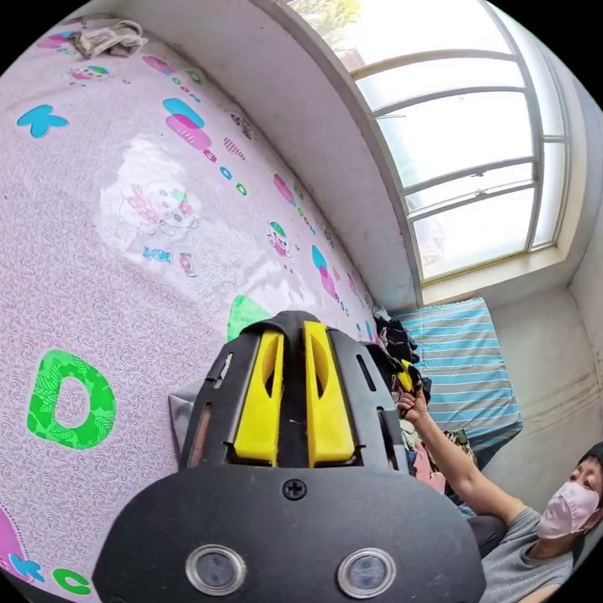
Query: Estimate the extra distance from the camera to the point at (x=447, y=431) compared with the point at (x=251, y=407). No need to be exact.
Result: roughly 42 inches
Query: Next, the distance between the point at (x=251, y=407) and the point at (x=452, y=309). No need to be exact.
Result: roughly 83 inches
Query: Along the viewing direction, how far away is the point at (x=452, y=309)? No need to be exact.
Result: roughly 65 inches
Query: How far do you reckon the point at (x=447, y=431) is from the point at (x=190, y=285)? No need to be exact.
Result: roughly 69 inches
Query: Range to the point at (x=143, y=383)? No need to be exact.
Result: roughly 7 inches
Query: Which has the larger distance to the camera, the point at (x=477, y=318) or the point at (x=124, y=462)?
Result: the point at (x=477, y=318)
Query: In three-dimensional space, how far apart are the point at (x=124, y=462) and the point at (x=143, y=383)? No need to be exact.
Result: roughly 3 inches
